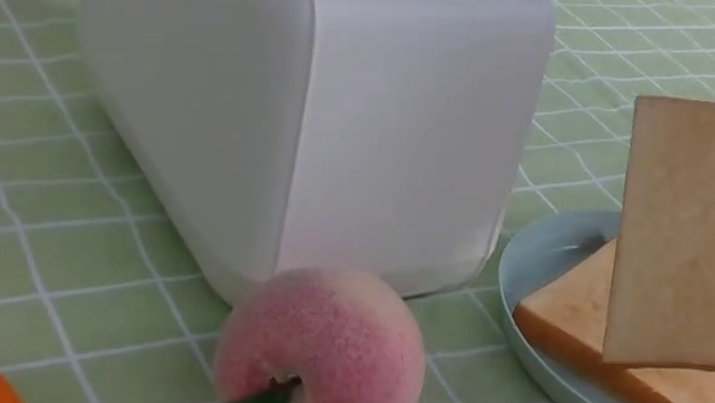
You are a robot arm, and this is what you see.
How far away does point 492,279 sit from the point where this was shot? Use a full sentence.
Point 492,279 is at a depth of 56.6 cm.
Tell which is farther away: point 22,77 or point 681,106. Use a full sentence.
Between point 22,77 and point 681,106, the one lying at greater depth is point 22,77.
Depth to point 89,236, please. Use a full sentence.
The depth of point 89,236 is 51.5 cm.
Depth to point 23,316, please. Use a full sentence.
The photo places point 23,316 at a depth of 45.9 cm.
